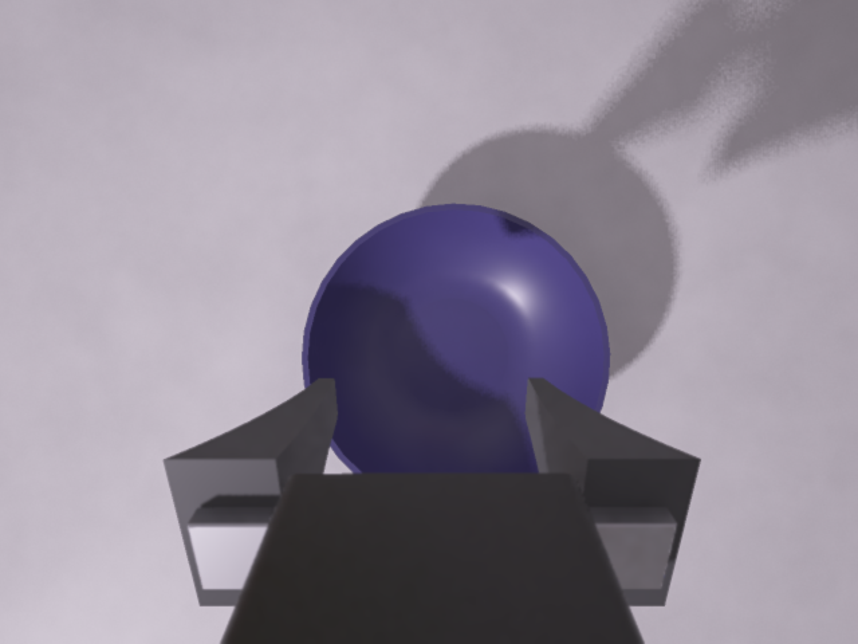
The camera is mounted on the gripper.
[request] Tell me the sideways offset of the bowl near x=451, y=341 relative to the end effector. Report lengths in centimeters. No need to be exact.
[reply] Right by 1 cm.
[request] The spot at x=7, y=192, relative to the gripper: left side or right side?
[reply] Left.
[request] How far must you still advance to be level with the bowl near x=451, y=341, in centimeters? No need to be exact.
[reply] Around 9 cm.
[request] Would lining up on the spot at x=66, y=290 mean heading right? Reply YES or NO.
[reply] NO.
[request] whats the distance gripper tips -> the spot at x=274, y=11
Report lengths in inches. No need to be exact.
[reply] Around 10 in.
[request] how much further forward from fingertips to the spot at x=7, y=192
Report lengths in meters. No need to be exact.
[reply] Around 0.13 m.
